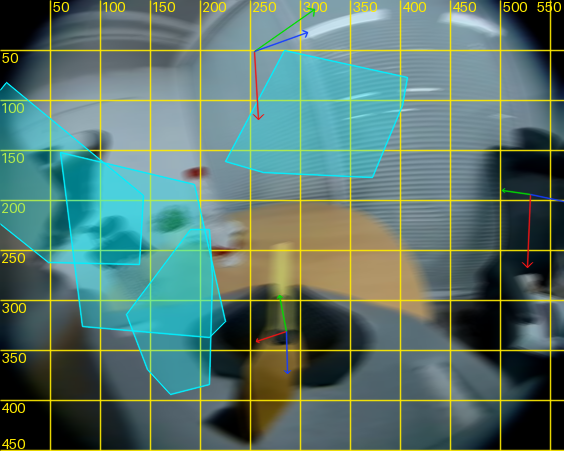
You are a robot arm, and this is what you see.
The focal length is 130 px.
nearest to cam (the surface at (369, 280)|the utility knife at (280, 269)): utility knife at (280, 269)
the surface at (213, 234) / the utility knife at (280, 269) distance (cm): 19.0
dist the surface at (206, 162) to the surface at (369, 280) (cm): 130.3
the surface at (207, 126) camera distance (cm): 81.7
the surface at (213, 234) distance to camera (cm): 25.0
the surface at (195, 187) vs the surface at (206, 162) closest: surface at (195, 187)
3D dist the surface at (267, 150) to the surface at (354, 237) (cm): 66.6
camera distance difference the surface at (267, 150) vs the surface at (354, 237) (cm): 42.6
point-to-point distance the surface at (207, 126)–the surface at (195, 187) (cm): 100.2
